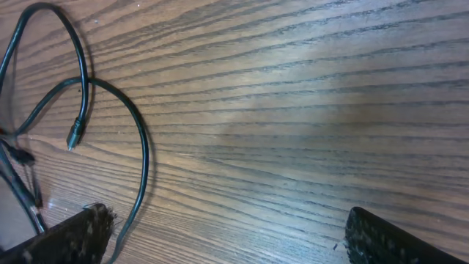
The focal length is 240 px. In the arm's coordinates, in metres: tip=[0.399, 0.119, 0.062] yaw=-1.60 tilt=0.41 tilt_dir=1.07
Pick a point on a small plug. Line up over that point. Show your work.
Small plug: pixel (77, 129)
Where the gripper would land: (270, 160)
Gap right in the image: about -0.178 m
Gap up in the image: about 0.005 m
Image right, in the arm's axes = (cos(yaw), sin(yaw)) = (cos(-1.60), sin(-1.60)) = (-0.029, -1.000)
Image up, in the arm's axes = (-sin(yaw), cos(yaw)) = (1.000, -0.029)
Move = gap right * image right + gap up * image up = -0.178 * (-0.029, -1.000) + 0.005 * (1.000, -0.029) = (0.010, 0.178) m
New position = tip + move = (0.399, 0.119) + (0.010, 0.178) = (0.409, 0.297) m
Length of the move = sqrt(0.010^2 + 0.178^2) = 0.178 m
Lined up already (within 0.02 m)? 0.178 >= 0.02, so no
